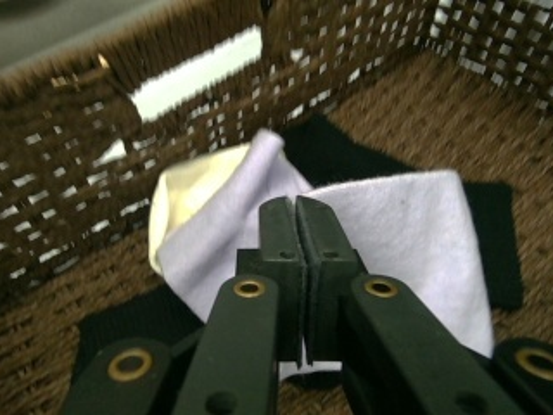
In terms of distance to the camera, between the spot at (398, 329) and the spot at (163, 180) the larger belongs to the spot at (163, 180).
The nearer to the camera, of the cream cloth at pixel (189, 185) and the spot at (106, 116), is the spot at (106, 116).
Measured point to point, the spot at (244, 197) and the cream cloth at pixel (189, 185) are 0.058 m apart.
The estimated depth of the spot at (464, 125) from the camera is 0.257 m.
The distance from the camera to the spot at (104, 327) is 0.182 m.
